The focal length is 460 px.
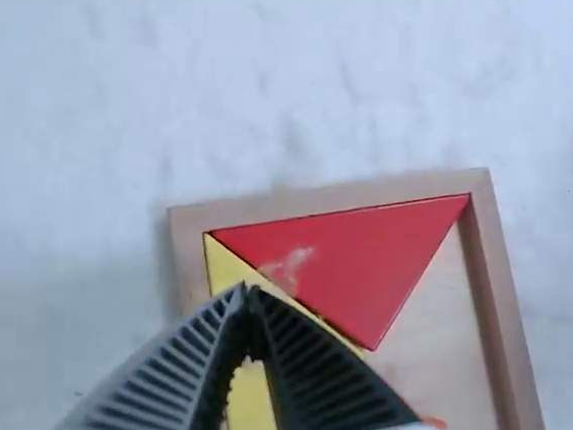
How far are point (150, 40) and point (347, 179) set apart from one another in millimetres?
84

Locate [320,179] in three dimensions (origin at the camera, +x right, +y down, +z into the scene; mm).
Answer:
(12, -13, 163)

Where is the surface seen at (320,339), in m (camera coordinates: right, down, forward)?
(0.008, 0.027, 0.101)

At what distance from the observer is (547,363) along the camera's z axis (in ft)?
0.56

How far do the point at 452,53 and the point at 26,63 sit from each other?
0.15 metres

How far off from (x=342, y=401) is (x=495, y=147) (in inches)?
5.19

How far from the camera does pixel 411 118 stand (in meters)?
0.17

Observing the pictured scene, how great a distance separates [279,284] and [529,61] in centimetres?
13.8

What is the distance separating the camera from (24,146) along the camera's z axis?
0.474ft

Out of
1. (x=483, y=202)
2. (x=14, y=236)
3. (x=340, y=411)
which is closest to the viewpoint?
(x=340, y=411)

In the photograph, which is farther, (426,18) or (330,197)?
(426,18)

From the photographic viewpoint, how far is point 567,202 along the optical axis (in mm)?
183

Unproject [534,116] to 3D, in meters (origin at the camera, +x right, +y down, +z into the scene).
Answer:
(0.098, -0.039, 0.186)

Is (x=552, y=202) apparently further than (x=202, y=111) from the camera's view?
Yes

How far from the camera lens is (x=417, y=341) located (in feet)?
0.52

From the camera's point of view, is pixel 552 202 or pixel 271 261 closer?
pixel 271 261

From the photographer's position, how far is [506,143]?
0.18m

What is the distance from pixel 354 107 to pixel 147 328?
0.345 ft

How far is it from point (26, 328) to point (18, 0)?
0.352 ft

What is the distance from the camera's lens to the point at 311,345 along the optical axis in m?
0.10

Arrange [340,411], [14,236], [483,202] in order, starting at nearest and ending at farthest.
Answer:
1. [340,411]
2. [14,236]
3. [483,202]

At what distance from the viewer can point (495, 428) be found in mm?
157

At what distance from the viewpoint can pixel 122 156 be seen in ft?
0.49
